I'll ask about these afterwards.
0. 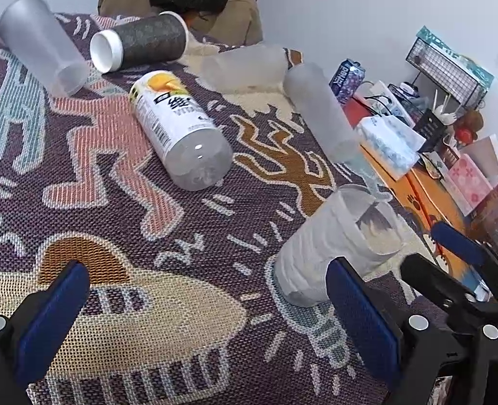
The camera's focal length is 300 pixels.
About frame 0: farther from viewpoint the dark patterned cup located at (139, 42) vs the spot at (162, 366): dark patterned cup located at (139, 42)
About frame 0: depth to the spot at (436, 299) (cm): 14
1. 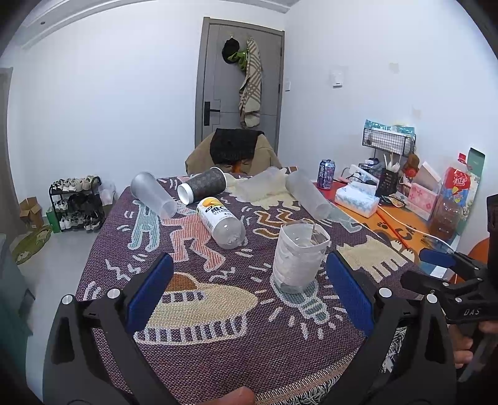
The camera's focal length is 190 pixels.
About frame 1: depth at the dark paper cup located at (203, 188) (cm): 54
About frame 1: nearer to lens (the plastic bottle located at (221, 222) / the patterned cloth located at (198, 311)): patterned cloth
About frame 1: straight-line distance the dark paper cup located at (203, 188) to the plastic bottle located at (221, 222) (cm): 21
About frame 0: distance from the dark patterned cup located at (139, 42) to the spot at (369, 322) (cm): 41
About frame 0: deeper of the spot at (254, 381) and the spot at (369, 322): spot at (254, 381)
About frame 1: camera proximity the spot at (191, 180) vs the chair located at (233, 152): spot at (191, 180)
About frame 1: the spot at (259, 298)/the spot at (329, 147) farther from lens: spot at (329, 147)
